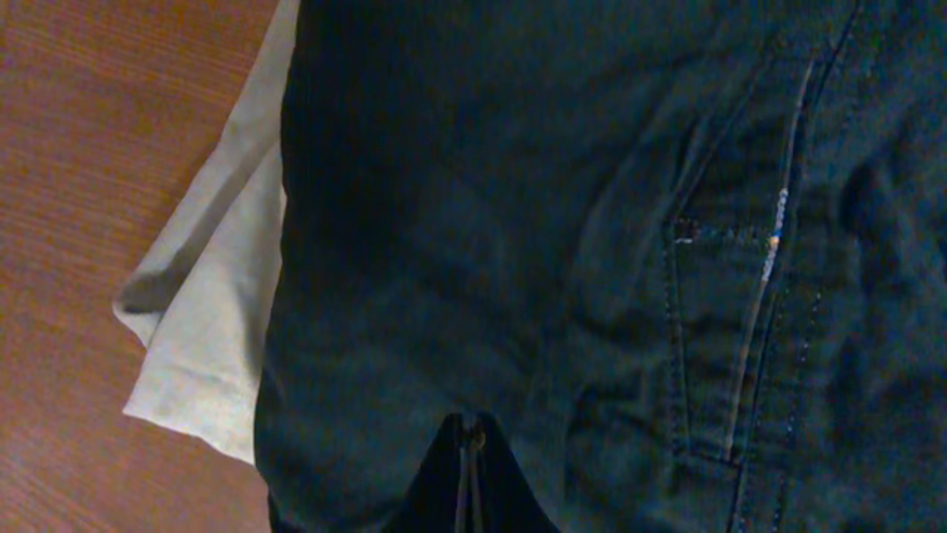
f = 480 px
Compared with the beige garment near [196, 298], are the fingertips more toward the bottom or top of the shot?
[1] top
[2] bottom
2
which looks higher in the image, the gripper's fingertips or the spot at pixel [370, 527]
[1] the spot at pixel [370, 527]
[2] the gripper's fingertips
2
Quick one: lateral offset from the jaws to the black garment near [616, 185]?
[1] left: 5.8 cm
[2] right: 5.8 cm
2
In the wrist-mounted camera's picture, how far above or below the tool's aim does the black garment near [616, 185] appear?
Up: 1.6 cm.
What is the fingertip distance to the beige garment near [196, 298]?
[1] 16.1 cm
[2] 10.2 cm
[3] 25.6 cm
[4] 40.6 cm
1
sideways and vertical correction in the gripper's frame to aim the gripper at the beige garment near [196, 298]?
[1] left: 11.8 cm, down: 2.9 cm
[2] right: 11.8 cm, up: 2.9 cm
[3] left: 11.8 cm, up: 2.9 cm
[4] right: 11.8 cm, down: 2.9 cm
1
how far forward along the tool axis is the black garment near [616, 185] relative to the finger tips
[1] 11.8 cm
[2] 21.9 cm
1
